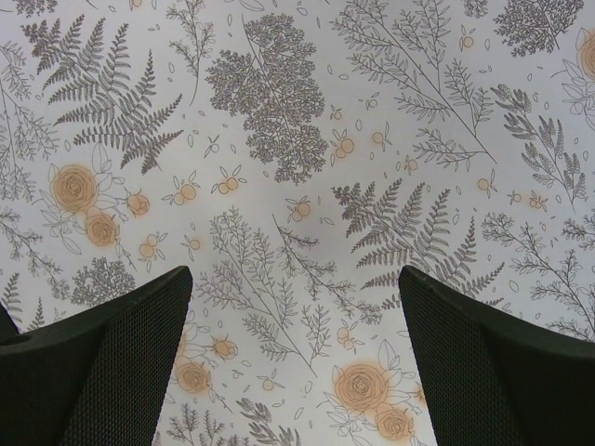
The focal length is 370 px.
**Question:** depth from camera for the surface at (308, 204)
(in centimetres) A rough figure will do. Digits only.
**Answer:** 29

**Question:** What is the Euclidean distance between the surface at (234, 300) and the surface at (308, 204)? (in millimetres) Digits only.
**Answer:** 99

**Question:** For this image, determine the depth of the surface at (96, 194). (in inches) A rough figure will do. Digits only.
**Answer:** 12

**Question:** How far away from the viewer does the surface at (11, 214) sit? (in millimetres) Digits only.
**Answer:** 309

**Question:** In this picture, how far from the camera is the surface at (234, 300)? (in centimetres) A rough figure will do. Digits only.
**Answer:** 30

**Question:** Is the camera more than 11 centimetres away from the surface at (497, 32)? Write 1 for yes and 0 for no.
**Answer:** 1

